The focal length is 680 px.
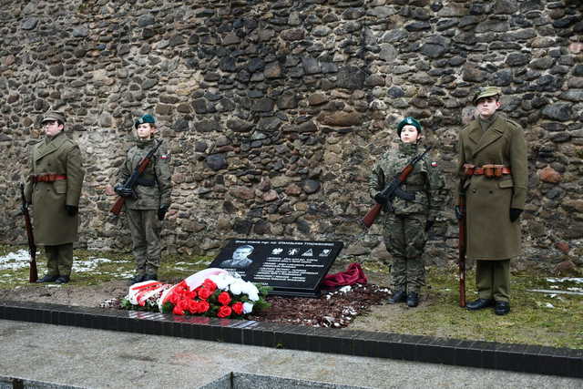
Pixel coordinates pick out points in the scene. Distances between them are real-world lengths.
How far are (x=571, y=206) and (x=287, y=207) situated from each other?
3.58 m

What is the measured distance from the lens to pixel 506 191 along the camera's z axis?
584 centimetres

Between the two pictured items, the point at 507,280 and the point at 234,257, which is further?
the point at 234,257

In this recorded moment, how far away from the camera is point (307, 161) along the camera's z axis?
9102 mm

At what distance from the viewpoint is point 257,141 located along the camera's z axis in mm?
9453

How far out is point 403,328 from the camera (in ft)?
18.0

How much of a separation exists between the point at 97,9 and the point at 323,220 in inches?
201

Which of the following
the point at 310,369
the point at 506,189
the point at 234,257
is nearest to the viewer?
the point at 310,369

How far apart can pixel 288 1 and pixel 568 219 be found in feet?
15.0

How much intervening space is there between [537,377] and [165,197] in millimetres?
4469

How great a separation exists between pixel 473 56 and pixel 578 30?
118 cm

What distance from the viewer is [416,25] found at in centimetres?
845

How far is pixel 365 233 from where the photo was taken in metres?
8.79

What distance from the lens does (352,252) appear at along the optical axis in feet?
29.0

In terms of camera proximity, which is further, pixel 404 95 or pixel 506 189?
pixel 404 95

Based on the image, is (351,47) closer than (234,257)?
No

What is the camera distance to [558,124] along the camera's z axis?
7.75 m

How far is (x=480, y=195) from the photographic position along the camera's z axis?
5.91 meters

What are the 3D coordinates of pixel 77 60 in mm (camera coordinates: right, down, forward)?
(-3425, -2147, 10906)

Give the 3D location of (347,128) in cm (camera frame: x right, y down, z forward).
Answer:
(73, -85, 885)

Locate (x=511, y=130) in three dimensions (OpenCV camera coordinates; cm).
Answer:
(189, -55, 583)

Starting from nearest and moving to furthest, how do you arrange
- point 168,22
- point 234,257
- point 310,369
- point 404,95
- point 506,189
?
point 310,369 < point 506,189 < point 234,257 < point 404,95 < point 168,22

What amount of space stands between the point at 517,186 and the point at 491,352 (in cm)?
182
